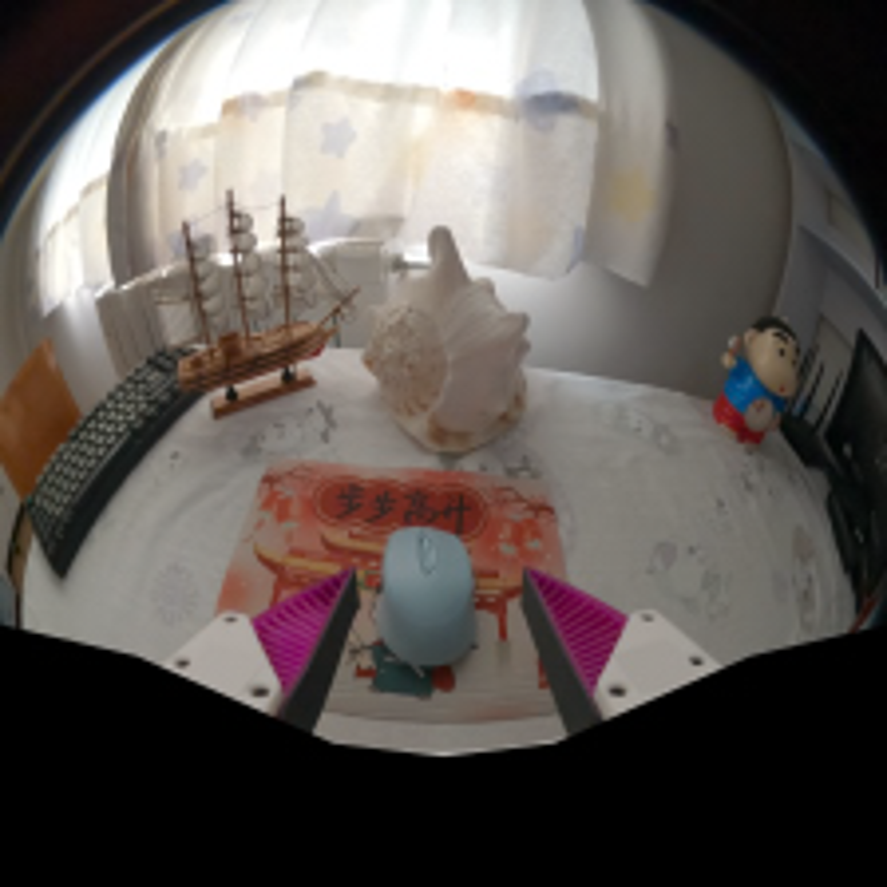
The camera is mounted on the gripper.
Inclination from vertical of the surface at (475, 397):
14 deg
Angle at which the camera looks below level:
44 deg
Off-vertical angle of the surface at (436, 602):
75 deg
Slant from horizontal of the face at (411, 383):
81 deg
